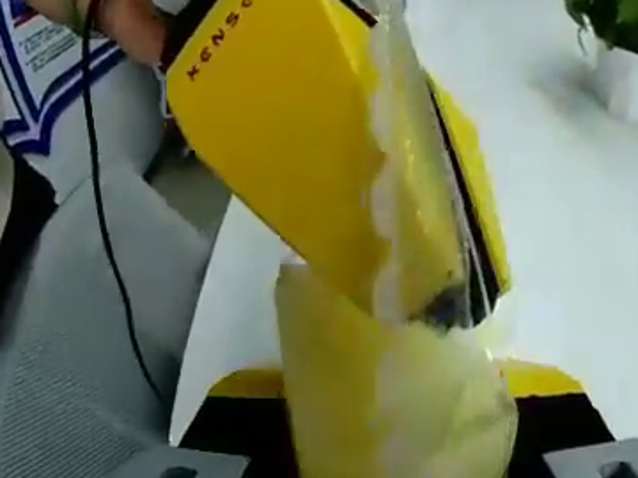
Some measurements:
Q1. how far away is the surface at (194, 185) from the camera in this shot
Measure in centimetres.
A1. 184.7

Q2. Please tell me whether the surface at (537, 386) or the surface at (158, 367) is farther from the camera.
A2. surface at (158, 367)

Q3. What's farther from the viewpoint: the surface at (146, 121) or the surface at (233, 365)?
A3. surface at (146, 121)

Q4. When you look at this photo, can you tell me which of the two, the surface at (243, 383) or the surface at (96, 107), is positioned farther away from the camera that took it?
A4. surface at (96, 107)

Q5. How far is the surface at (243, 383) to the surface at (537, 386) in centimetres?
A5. 7.5

